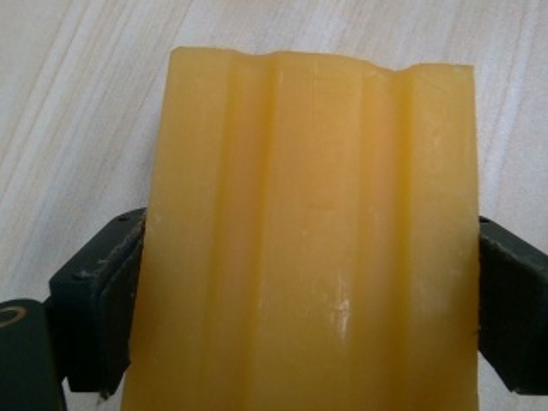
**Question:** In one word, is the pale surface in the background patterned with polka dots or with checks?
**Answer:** Woodgrain

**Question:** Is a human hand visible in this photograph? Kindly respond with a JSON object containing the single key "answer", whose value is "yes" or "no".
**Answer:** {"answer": "no"}

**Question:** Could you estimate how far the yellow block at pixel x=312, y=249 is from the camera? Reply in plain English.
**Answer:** The distance from the camera to the yellow block at pixel x=312, y=249 is 6.8 cm.

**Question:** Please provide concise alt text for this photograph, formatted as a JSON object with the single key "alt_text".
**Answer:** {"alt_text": "A yellow-orange block with lengthwise grooves between two dark gripper fingers, above a pale wood-grain surface."}

